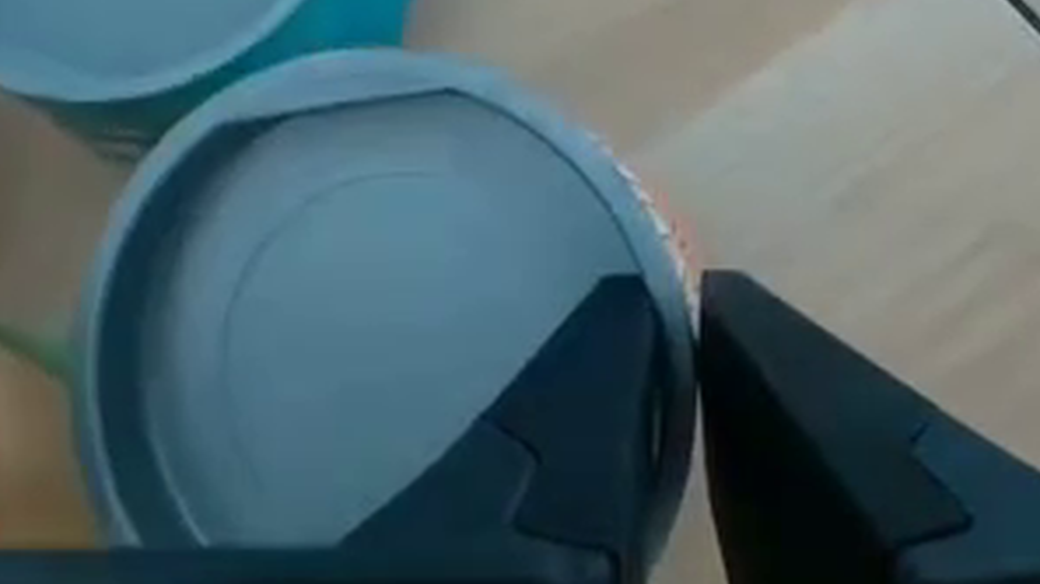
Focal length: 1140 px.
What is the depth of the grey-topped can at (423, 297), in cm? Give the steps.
Real span ≈ 6.1 cm
Edge pixels: (85, 297), (691, 297)
Span in the image = 691 - 85 = 606 px
Depth = focal length * real span / span in the image = 1140 * 6.1 / 606 = 11.5 cm
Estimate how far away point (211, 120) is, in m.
0.11
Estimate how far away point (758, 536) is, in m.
0.08
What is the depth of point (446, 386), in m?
0.11
